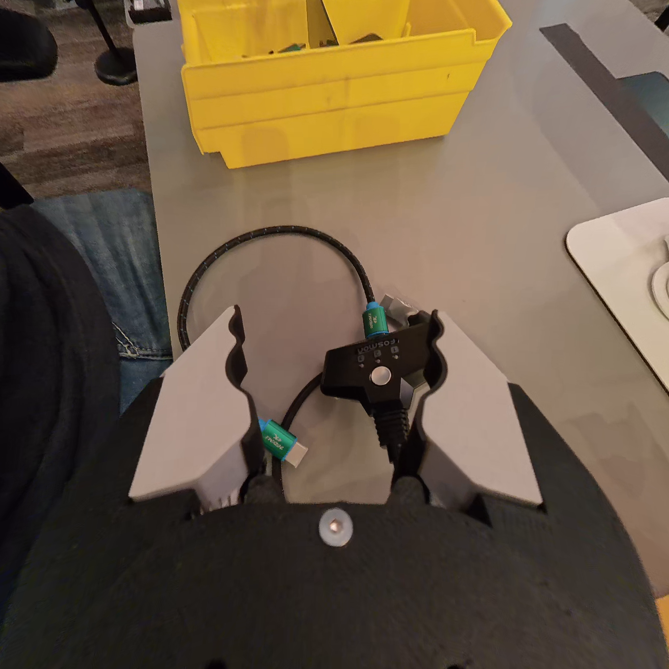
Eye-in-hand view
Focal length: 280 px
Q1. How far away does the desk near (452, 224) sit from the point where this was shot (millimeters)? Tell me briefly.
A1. In camera coordinates, the desk near (452, 224) has a depth of 304 millimeters.

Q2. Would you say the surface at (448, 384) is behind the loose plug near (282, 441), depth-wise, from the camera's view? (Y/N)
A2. N.

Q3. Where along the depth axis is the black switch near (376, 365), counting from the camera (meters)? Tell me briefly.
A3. The distance between the lens and the black switch near (376, 365) is 0.205 meters.

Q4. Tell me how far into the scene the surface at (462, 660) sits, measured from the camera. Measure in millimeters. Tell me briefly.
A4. The surface at (462, 660) has a depth from the camera of 37 millimeters.

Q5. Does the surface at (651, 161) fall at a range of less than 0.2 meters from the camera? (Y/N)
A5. N.

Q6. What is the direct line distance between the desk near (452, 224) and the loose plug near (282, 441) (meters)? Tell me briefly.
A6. distance from the desk near (452, 224) to the loose plug near (282, 441) is roughly 0.277 meters

